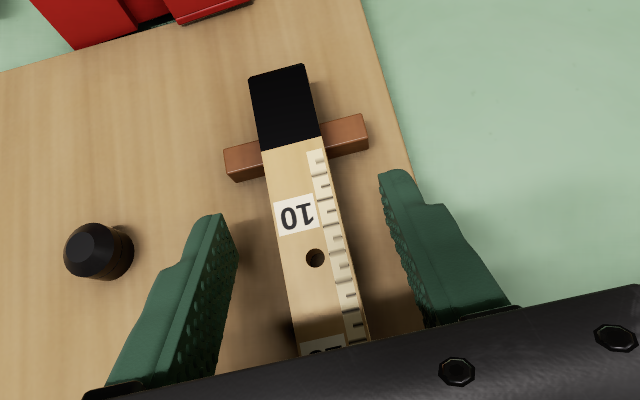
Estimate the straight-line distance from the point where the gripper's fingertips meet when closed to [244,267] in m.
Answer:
0.04

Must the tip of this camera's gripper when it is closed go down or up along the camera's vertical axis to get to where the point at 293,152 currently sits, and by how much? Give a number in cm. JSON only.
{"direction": "up", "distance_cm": 2.4}

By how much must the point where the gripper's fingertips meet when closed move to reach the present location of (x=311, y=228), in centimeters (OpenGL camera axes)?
(0.2, -0.4, 0.2)

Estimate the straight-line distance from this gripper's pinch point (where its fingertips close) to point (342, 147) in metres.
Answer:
0.04

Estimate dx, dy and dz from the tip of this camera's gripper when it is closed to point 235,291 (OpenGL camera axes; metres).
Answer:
(-0.029, -0.031, -0.018)

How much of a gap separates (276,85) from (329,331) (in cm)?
9.7

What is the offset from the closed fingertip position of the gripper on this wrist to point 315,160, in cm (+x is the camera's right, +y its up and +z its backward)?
(0.3, 2.1, -0.6)

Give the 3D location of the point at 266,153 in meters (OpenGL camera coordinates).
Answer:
(-0.020, 0.018, -0.162)

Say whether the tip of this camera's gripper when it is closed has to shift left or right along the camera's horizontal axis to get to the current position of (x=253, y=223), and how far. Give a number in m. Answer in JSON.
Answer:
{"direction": "left", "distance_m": 0.023}

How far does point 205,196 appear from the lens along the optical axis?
0.607 feet

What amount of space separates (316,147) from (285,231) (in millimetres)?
34

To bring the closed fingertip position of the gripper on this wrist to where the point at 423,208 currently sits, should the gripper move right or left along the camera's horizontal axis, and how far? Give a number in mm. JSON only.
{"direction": "right", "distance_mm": 34}

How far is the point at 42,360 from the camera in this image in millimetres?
174

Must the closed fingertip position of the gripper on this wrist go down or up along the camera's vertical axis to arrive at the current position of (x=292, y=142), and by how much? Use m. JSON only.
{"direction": "up", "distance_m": 0.028}

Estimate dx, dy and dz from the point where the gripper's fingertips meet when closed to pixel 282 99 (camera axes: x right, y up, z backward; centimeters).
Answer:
(-1.0, 4.6, -1.6)

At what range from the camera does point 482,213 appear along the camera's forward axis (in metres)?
0.17

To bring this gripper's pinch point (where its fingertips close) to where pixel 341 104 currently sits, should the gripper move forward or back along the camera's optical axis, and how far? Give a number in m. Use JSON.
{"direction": "forward", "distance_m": 0.036}

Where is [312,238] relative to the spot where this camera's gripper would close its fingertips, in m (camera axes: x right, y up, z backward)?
(0.003, -0.008, 0.003)

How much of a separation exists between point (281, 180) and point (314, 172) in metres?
0.01

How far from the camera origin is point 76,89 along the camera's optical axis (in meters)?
0.21
